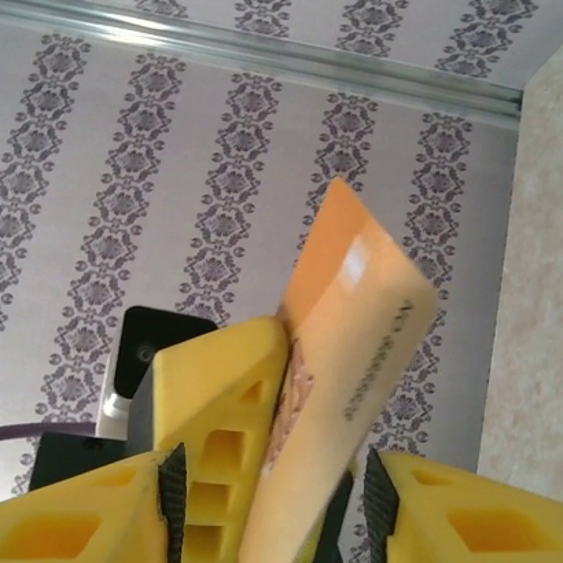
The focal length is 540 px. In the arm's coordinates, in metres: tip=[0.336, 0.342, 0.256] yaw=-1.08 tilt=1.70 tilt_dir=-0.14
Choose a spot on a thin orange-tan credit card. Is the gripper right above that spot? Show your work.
Thin orange-tan credit card: at (348, 335)
Going straight down, the gripper lands at: (329, 488)
Error right in the picture ~ 0.026 m
Error up in the picture ~ 0.002 m
Picture right, in the arm's axes = (cos(yaw), sin(yaw)) = (cos(-1.08), sin(-1.08)) = (0.471, -0.882)
Picture up, in the arm's axes = (-sin(yaw), cos(yaw)) = (0.882, 0.471)
Move = error right * picture right + error up * picture up = 0.026 * (0.471, -0.882) + 0.002 * (0.882, 0.471) = (0.014, -0.022) m
New position = tip + move = (0.336, 0.342) + (0.014, -0.022) = (0.350, 0.320) m
Distance to move = sqrt(0.014**2 + (-0.022)**2) = 0.026 m
Lined up (within 0.02 m)? 0.026 >= 0.02, so no
